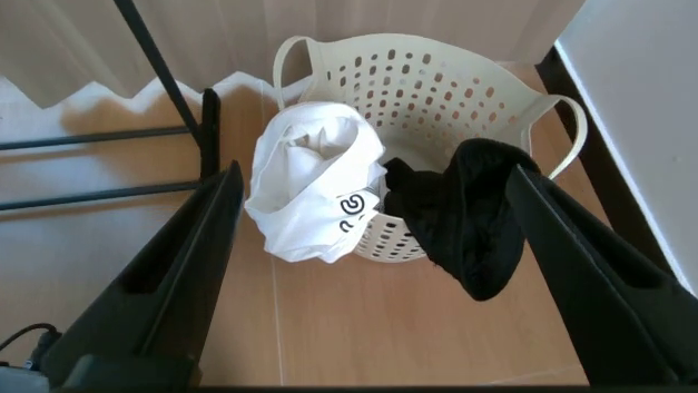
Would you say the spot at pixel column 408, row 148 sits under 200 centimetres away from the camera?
yes
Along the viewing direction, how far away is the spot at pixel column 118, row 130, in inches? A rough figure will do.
Close to 37 inches.
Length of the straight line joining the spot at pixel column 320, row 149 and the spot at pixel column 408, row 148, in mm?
~438 millimetres
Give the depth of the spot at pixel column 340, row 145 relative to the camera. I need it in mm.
I'd estimate 539 millimetres.
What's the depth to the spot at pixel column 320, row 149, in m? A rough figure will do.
Approximately 0.54 metres.
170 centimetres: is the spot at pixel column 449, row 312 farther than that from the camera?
no
